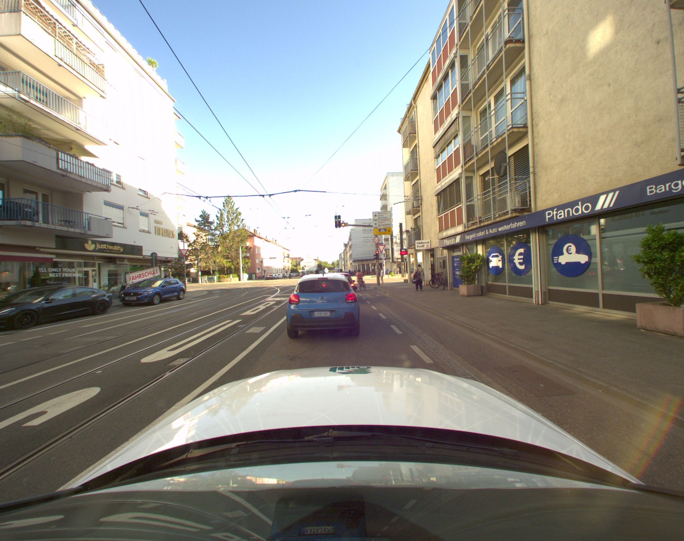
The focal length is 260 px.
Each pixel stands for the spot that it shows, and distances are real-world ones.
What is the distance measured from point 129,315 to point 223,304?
3.74m

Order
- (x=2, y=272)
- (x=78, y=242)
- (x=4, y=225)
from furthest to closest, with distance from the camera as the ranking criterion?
(x=78, y=242)
(x=2, y=272)
(x=4, y=225)

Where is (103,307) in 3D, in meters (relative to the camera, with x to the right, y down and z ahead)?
(-11.52, 1.80, 12.09)

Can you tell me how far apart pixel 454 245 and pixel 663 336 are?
10172 millimetres

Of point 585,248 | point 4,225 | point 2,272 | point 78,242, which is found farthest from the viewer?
point 78,242

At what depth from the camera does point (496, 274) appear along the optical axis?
34.9 ft

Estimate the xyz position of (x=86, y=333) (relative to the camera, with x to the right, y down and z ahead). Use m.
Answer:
(-7.54, 1.85, 7.42)

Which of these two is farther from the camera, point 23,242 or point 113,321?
point 23,242

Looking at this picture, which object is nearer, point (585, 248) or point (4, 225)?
point (585, 248)

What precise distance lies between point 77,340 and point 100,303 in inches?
288

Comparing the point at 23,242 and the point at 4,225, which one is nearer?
the point at 4,225

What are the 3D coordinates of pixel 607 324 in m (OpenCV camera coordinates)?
(5.41, 1.13, 5.30)

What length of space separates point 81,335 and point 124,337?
1.75 m

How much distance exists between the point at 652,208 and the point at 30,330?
746 inches

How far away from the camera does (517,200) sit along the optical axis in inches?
340

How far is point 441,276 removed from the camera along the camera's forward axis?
1519 centimetres

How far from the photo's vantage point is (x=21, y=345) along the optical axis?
6.31 metres

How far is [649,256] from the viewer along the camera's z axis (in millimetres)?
4462

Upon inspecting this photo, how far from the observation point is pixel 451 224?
13.0m

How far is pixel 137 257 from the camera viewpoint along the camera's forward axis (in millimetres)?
19294

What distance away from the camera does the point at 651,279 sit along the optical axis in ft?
15.1

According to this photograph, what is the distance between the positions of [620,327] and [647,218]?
5.58m

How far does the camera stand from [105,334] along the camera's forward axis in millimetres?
7063
